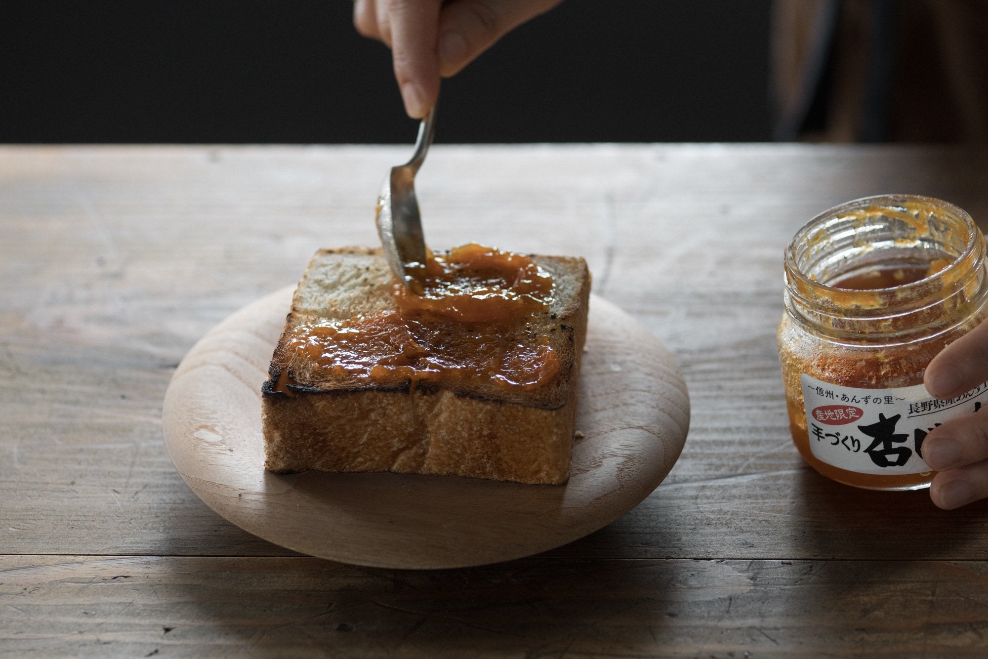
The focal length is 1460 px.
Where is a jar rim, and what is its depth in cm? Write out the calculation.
Location: (880, 202)
Endpoints: (785, 248), (977, 226)
Span in pixels = √((977 - 785)² + (248 - 226)²) = 193 px
Actual span ≈ 7.3 cm
Depth = focal length × actual span / span in pixels = 1460 × 7.3 / 193 = 55.2 cm
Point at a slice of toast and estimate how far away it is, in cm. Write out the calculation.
Location: (422, 407)
Endpoints: (265, 386), (576, 395)
Span in pixels = √((576 - 265)² + (395 - 386)²) = 311 px
Actual span ≈ 11.5 cm
Depth = focal length × actual span / span in pixels = 1460 × 11.5 / 311 = 54.0 cm
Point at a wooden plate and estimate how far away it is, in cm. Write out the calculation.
Location: (424, 505)
Endpoints: (175, 457), (680, 449)
Span in pixels = √((680 - 175)² + (457 - 449)²) = 505 px
Actual span ≈ 18.4 cm
Depth = focal length × actual span / span in pixels = 1460 × 18.4 / 505 = 53.2 cm
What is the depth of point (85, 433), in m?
0.606
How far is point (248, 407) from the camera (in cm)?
56.9
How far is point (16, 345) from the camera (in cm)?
67.3
